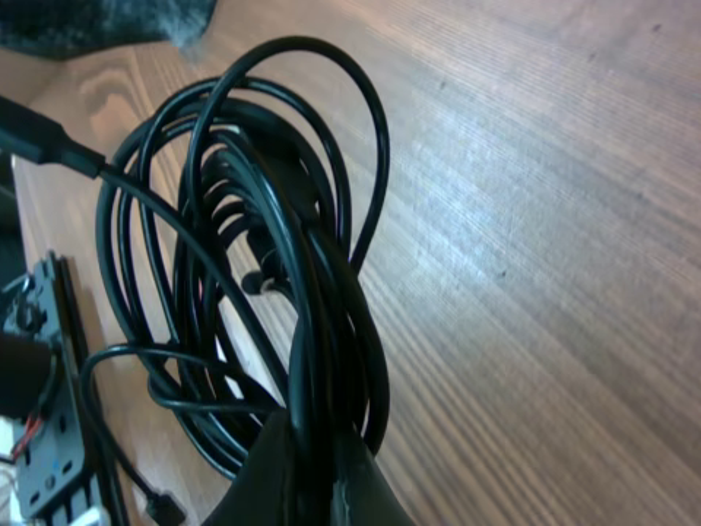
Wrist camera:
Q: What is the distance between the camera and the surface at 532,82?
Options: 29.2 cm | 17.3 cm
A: 29.2 cm
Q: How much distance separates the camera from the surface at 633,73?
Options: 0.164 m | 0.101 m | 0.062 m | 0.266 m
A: 0.266 m
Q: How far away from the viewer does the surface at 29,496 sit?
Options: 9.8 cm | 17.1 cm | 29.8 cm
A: 29.8 cm
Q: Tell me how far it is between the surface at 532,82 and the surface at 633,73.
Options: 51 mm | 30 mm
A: 51 mm
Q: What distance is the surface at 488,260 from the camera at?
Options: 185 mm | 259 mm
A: 259 mm
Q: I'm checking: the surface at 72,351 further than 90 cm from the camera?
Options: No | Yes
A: No
